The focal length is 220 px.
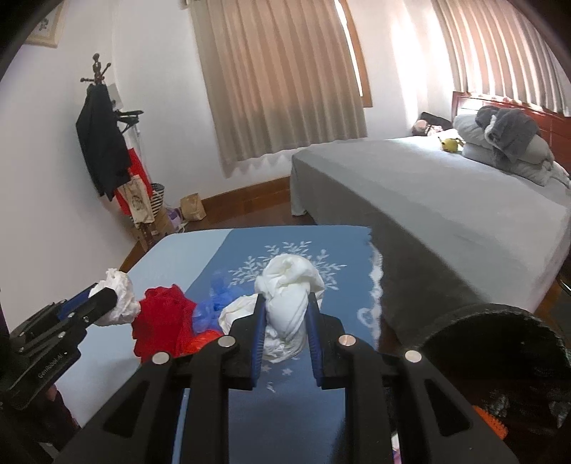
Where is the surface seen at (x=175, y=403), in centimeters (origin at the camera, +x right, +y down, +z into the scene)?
(-3.8, 5.4, 5.3)

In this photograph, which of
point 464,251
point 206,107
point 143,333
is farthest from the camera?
point 206,107

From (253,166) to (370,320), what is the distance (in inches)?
82.67

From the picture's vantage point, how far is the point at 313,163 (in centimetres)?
130.8

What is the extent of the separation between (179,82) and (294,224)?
5.816 ft

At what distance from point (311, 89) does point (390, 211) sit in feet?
5.887

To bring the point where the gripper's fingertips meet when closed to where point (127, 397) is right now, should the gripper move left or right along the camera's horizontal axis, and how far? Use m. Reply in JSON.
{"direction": "left", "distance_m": 0.050}

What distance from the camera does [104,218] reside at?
119.2 cm

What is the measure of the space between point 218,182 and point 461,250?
7.083 feet

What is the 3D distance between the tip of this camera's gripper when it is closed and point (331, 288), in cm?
20.5

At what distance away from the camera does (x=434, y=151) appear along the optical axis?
46.10 inches

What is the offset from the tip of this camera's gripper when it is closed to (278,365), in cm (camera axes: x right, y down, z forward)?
(-1.0, 10.6, 10.0)

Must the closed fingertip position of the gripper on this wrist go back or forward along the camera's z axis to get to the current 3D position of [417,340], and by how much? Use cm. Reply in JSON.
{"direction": "forward", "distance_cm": 6.4}

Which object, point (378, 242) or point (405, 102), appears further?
point (405, 102)

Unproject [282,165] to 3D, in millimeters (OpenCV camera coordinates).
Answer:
(-42, -810, 2170)

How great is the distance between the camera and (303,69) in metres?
1.628

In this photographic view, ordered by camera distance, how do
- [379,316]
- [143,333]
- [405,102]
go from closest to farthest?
[143,333] → [379,316] → [405,102]

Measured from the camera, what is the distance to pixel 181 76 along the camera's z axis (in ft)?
4.787

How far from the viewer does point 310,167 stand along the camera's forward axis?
4.318 feet

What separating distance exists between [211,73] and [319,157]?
53.46 inches

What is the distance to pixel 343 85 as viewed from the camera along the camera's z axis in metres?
1.765

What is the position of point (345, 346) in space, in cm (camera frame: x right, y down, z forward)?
(2.2, 3.7, 7.2)

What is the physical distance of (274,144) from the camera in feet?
6.461

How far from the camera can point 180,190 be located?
81.39 inches

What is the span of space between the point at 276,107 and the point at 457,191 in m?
1.779

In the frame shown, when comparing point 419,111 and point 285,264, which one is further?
point 419,111

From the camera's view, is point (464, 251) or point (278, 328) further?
point (464, 251)
